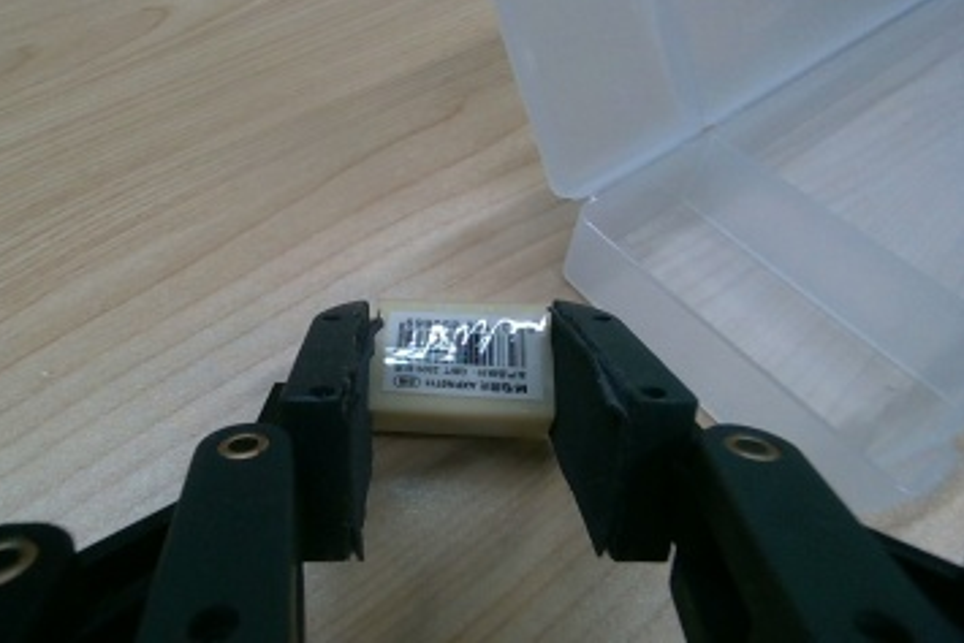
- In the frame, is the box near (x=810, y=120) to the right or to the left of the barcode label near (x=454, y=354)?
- Right
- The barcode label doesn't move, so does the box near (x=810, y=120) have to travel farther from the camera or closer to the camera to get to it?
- Closer
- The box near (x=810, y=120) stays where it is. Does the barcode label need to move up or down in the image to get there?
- Up
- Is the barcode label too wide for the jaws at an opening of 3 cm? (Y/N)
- N
